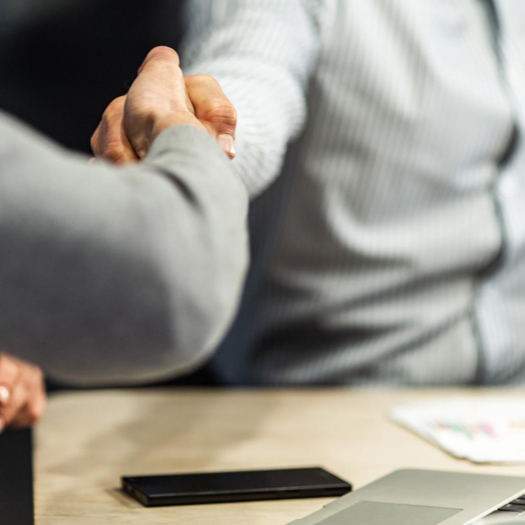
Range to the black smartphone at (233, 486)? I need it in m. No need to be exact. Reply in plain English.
From where the picture was taken, the black smartphone at (233, 486) is about 0.9m away.

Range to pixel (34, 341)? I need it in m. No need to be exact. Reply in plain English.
From where the picture was taken, pixel (34, 341) is about 0.7m away.

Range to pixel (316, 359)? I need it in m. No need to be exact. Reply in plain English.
From where the picture was taken, pixel (316, 359) is about 1.4m away.

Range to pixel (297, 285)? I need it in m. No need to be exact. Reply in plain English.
From where the picture was taken, pixel (297, 285) is about 1.3m away.

